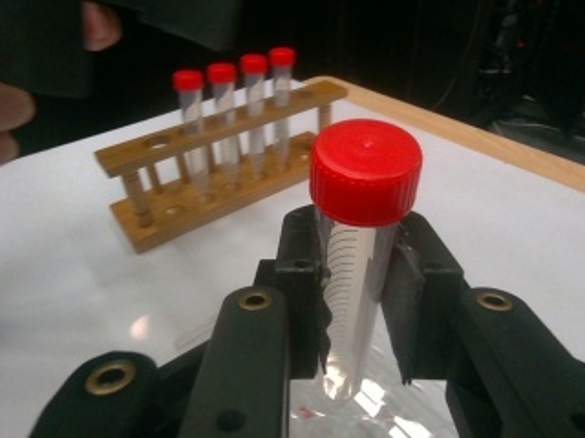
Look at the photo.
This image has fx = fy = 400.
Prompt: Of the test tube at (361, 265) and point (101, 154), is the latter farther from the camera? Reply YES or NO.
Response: YES

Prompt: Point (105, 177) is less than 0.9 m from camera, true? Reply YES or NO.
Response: YES

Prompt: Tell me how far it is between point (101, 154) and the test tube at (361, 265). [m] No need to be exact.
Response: 0.30 m

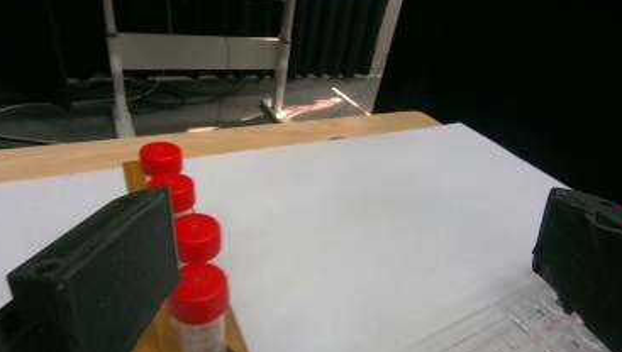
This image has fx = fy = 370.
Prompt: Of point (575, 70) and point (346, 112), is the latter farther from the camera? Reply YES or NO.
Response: YES

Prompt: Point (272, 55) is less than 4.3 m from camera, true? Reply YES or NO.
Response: YES

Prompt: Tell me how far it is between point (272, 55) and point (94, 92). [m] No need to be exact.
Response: 0.92 m

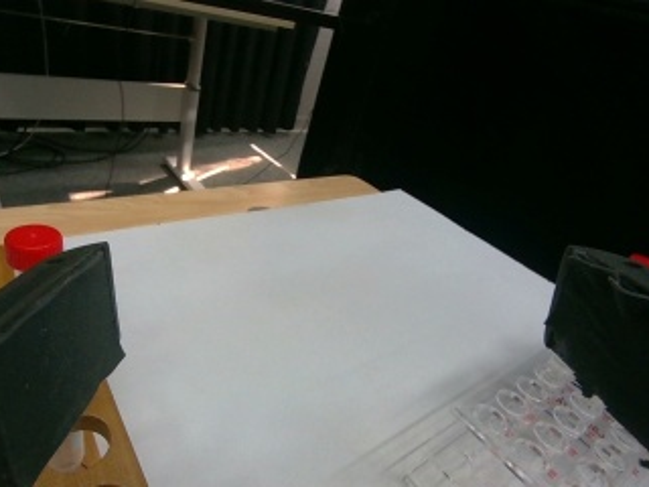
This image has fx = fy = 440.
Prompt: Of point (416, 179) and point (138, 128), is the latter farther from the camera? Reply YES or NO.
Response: YES

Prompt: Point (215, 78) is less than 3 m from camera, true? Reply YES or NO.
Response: YES

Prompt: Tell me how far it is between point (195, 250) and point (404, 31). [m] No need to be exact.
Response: 1.25 m

